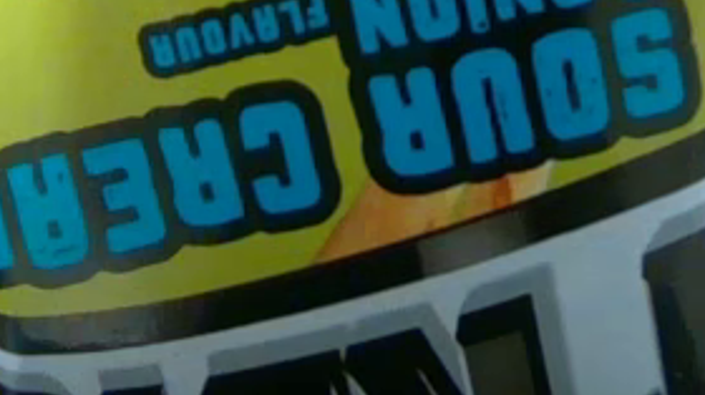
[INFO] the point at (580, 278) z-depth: 5.8 cm
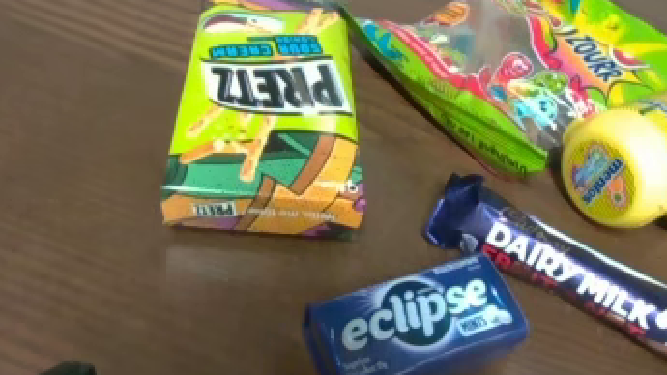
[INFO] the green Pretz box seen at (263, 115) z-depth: 26.8 cm
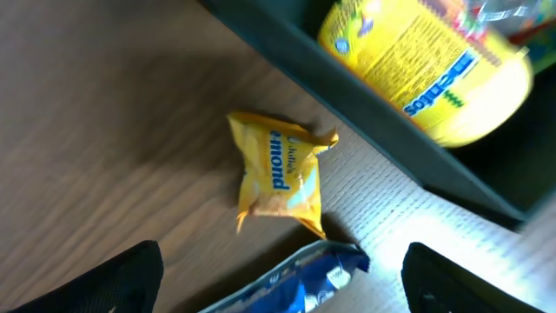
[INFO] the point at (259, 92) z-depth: 18.4 cm
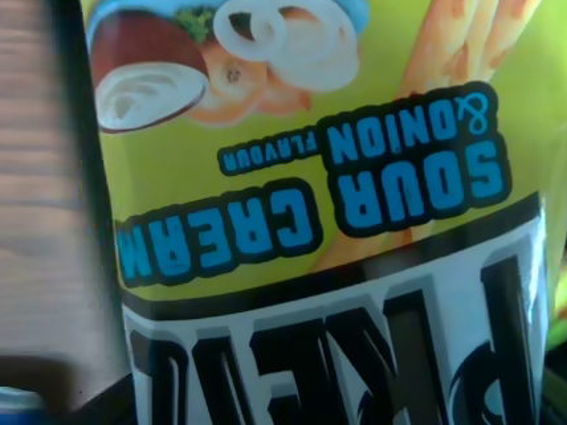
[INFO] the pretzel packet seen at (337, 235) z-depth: 5.7 cm
